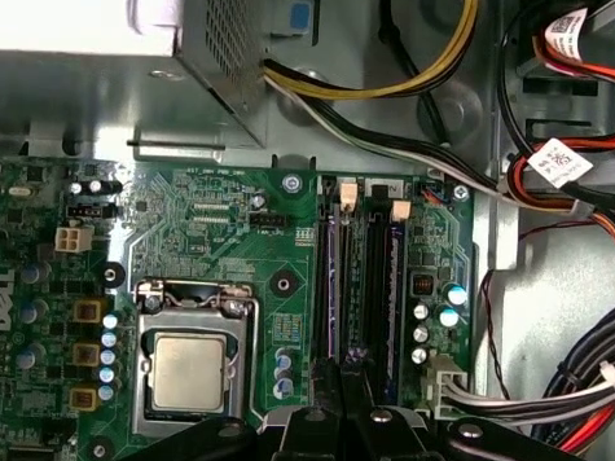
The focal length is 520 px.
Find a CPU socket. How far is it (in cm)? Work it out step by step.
Pixel: (197, 326)
Edges: (137, 357), (254, 361)
Size in the image = √((254 − 137)² + (361 − 357)²) = 117 px
Actual size ≈ 4.9 cm
Depth = focal length × actual size ÷ size in the image = 520 × 4.9 ÷ 117 = 21.8 cm
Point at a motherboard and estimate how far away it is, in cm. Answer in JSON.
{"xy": [108, 307], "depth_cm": 22.0}
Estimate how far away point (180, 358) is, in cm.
21.4
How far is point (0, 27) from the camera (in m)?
0.083
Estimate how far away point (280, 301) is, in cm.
22.1
